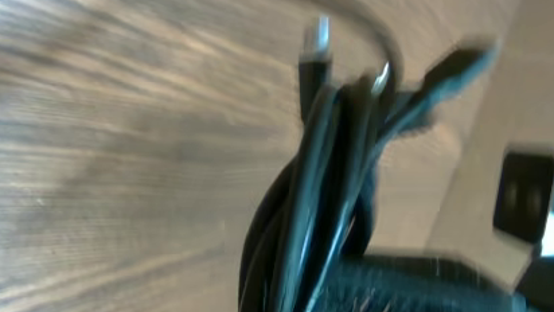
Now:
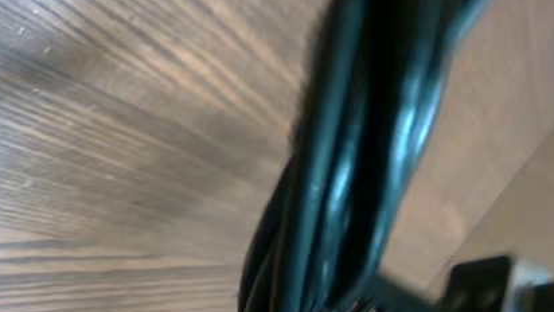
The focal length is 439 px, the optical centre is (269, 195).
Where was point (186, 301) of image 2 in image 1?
[181, 297]
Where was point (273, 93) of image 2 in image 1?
[182, 66]
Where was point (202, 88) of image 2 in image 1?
[100, 84]
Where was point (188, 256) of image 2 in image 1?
[163, 253]
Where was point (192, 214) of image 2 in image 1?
[149, 212]
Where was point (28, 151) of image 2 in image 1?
out of view
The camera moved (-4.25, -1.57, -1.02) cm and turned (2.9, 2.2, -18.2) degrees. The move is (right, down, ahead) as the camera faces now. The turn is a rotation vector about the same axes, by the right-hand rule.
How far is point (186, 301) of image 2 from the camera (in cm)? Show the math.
In image 1: (181, 297)
Lens distortion: small
Without the rotation = (181, 297) rotated by (-2.9, -2.2, 18.2) degrees = (131, 285)
Parallax in x = 131 - 186 = -55 px
Pixels from centre = 131 - 269 = -138 px
Depth = (focal length * move right - pixels from centre * move ahead) / parallax = (439 * (-4.25) - (-138) * (-1.02)) / (-55) = (-1865.75 - 140.76) / (-55) = -2006.51 / (-55) = 36.5 cm
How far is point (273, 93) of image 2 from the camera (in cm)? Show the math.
In image 1: (182, 66)
Lens distortion: small
Without the rotation = (182, 66) rotated by (-2.9, -2.2, 18.2) degrees = (207, 66)
Parallax in x = 207 - 273 = -66 px
Pixels from centre = 207 - 269 = -62 px
Depth = (focal length * move right - pixels from centre * move ahead) / parallax = (439 * (-4.25) - (-62) * (-1.02)) / (-66) = (-1865.75 - 63.24) / (-66) = -1928.99 / (-66) = 29.2 cm
